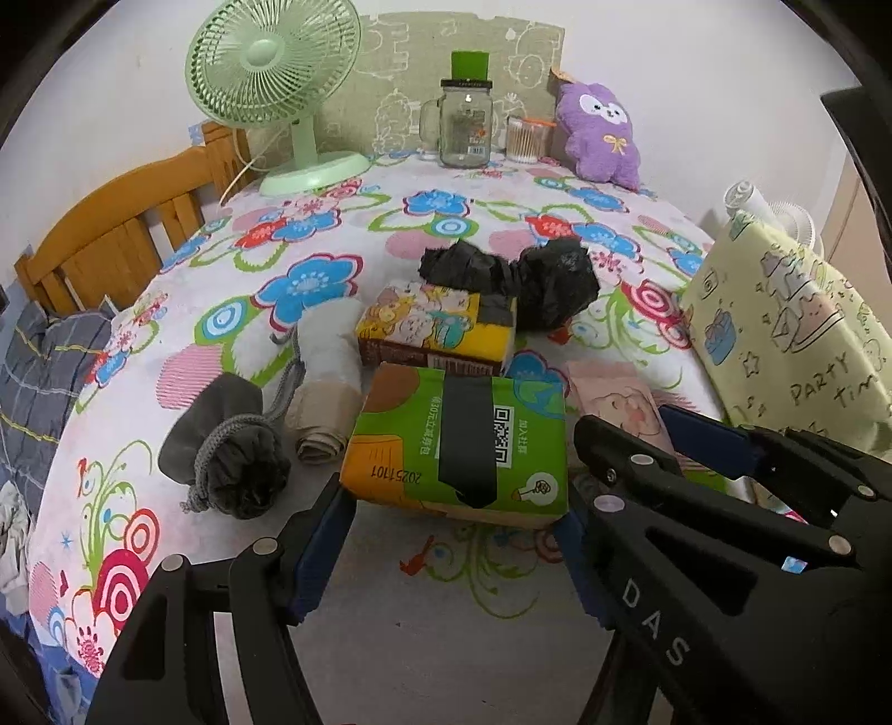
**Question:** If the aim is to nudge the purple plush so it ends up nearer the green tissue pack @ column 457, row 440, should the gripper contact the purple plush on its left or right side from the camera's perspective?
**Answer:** right

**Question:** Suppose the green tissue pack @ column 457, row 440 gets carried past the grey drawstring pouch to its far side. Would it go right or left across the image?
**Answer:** left

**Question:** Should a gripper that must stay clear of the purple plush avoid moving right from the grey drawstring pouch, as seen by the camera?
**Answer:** yes

